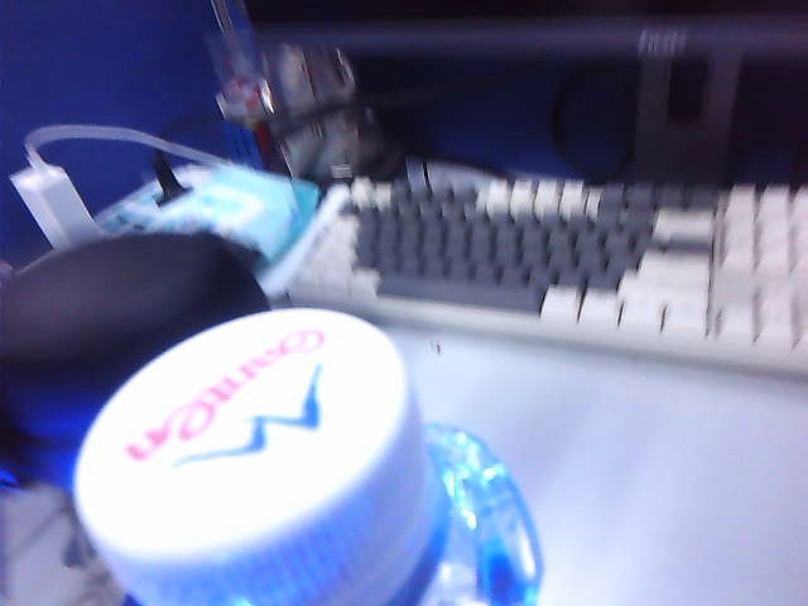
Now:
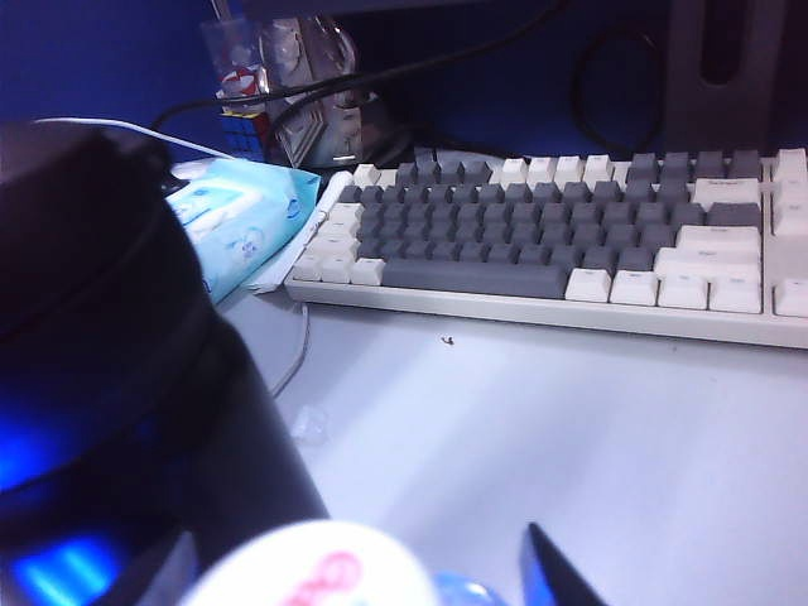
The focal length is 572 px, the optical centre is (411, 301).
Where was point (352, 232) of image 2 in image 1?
[350, 246]
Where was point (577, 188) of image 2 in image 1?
[554, 215]
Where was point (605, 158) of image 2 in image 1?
[580, 186]
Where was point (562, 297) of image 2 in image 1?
[538, 313]
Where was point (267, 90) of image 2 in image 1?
[270, 107]
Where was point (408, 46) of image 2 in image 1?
[403, 67]
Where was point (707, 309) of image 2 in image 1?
[662, 329]
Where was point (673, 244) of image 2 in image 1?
[636, 270]
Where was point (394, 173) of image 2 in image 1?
[388, 189]
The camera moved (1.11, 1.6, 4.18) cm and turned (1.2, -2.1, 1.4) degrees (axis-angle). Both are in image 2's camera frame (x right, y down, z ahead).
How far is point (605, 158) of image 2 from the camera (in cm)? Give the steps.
Match in image 1: (580, 186)
Lens distortion: small
Corrected for the turn = (580, 186) rotated by (-1.2, 2.1, -1.4) degrees = (600, 193)
Parallax in y = 193 - 158 = 35 px
Pixels from centre = 193 - 301 = -108 px
Depth = (focal length * move down - pixels from centre * move ahead) / parallax = (572 * 1.6 - (-108) * 4.18) / 35 = (915.2 - (-451.44)) / 35 = 1366.64 / 35 = 39.0 cm
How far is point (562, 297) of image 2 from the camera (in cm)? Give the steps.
Match in image 1: (538, 313)
Lens distortion: small
Corrected for the turn = (538, 313) rotated by (-1.2, 2.1, -1.4) degrees = (561, 322)
Parallax in y = 322 - 297 = 25 px
Pixels from centre = 322 - 301 = 21 px
Depth = (focal length * move down - pixels from centre * move ahead) / parallax = (572 * 1.6 - 21 * 4.18) / 25 = (915.2 - 87.78) / 25 = 827.42 / 25 = 33.1 cm
